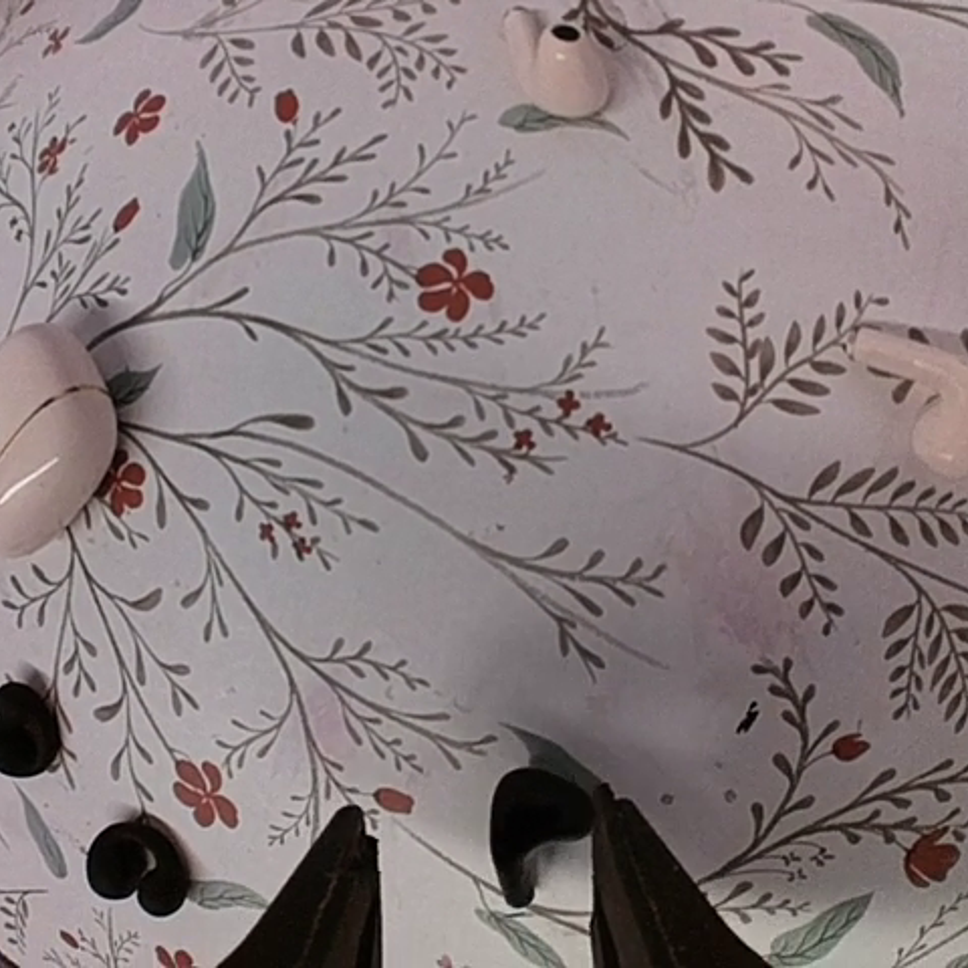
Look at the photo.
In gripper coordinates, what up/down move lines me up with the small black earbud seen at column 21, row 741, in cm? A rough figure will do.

down by 4 centimeters

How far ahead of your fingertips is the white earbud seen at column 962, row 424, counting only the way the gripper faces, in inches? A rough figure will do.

1 inch

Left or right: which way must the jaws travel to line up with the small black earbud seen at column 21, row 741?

left

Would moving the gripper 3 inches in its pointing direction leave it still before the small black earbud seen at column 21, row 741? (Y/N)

N

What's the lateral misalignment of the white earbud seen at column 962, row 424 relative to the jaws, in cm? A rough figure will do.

right by 8 centimeters

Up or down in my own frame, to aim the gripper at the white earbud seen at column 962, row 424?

up

